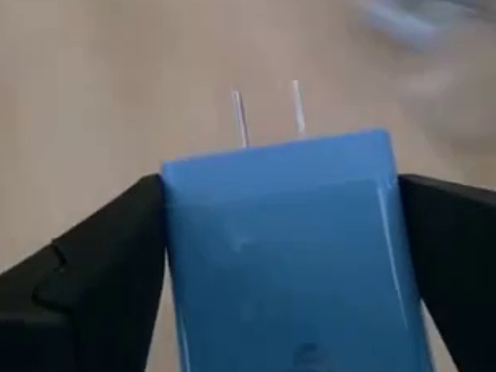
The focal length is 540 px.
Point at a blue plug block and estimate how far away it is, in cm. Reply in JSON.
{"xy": [297, 295], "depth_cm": 9.0}
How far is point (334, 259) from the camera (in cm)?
9.1
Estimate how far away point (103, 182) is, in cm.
25.2
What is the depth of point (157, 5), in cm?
28.6
